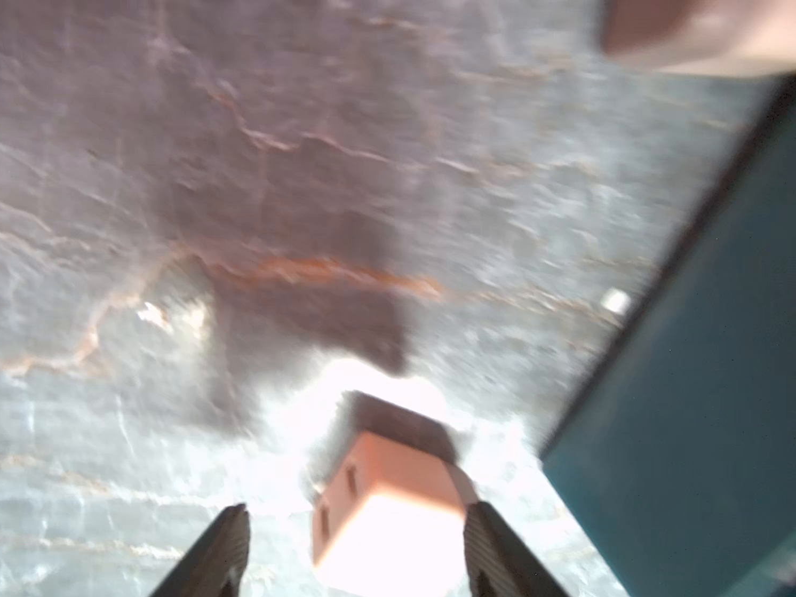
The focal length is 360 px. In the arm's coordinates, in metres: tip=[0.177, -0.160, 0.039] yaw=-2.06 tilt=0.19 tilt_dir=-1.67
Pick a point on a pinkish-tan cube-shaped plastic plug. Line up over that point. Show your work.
Pinkish-tan cube-shaped plastic plug: pixel (390, 508)
Where the gripper would land: (350, 486)
Offset right in the image ≈ 0.011 m
Offset up in the image ≈ -0.004 m
Image right, in the arm's axes = (cos(yaw), sin(yaw)) = (cos(-2.06), sin(-2.06)) = (-0.470, -0.883)
Image up, in the arm's axes = (-sin(yaw), cos(yaw)) = (0.883, -0.470)
Move = offset right × image right + offset up × image up = 0.011 × (-0.470, -0.883) + (-0.004) × (0.883, -0.470) = (-0.009, -0.008) m
New position = tip + move = (0.177, -0.160) + (-0.009, -0.008) = (0.168, -0.168) m
Distance to move = √((-0.009)² + (-0.008)²) = 0.012 m
Lined up to begin with (within 0.02 m)? 0.012 < 0.02, so yes
